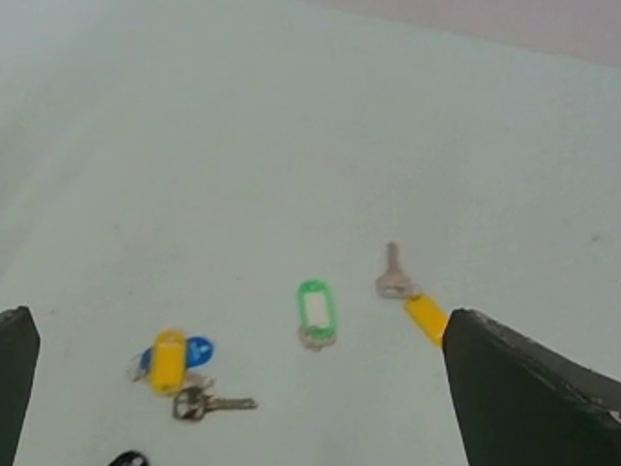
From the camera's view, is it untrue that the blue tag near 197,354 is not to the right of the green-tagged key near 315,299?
No
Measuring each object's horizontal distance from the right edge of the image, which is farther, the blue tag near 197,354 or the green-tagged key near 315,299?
The blue tag
